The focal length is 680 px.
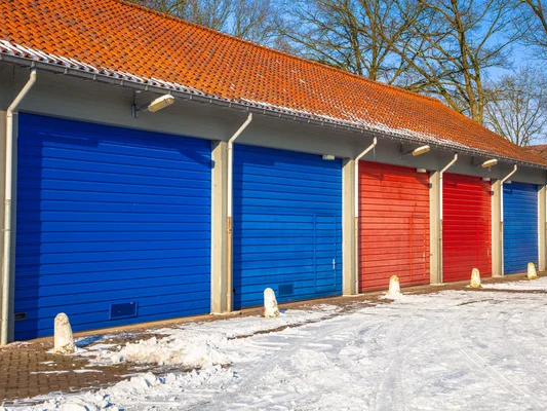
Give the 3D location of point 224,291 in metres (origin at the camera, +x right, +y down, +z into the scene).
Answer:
(-0.88, 1.52, 12.16)

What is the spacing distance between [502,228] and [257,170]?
1185 cm

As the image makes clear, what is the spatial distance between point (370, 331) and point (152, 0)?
19.4 m

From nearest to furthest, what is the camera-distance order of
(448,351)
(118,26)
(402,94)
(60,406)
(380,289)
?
(60,406), (448,351), (118,26), (380,289), (402,94)

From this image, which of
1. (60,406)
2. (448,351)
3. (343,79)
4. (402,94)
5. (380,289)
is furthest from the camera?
(402,94)

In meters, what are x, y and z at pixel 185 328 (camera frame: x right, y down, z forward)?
(-1.32, 1.84, 10.24)

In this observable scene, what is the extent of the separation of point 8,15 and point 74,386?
20.5ft

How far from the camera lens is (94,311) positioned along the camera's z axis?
10.2 m

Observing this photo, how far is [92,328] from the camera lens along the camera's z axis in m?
10.1

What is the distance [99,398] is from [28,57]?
4.62 meters

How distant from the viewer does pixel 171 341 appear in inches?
336

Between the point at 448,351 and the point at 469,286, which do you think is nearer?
the point at 448,351

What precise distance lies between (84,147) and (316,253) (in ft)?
20.3

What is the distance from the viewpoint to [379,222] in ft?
54.4

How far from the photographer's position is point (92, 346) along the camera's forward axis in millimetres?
8635

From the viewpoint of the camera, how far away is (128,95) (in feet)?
34.8

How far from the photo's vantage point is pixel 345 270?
606 inches

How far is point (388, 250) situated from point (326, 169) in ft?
10.6

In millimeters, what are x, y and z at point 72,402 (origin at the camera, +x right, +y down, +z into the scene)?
(-1605, 1568, 5458)

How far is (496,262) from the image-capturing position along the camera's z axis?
2212 cm

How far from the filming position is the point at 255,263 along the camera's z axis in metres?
13.1

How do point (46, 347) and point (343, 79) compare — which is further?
point (343, 79)
